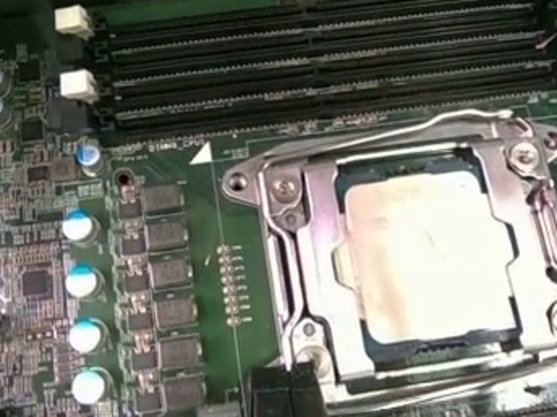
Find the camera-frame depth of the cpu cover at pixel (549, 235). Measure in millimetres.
182
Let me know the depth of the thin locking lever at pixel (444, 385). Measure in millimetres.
175
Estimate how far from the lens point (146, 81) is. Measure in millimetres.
187
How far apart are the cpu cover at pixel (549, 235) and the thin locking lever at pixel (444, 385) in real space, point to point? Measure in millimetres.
50
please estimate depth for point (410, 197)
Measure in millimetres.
178
